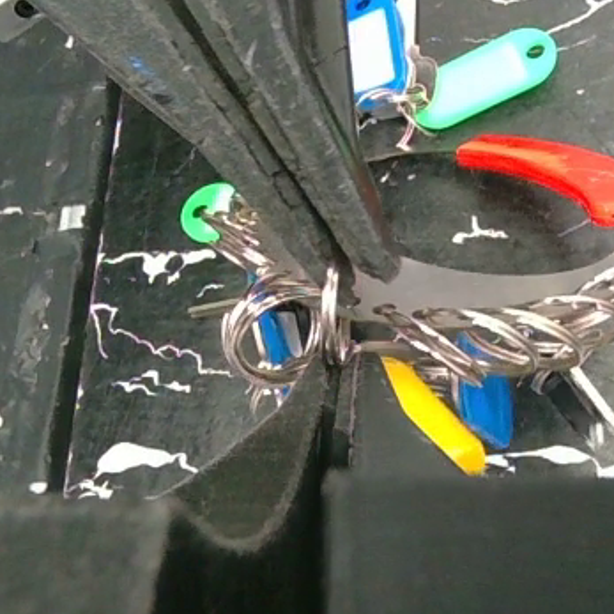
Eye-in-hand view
**On which side should I place a label so it sits over the green key at (489, 75), right or left?**
right

**If this photo were flipped left-to-right, would the green key at (489, 75) be to the right or left of the blue tag at (374, 20)?**
left

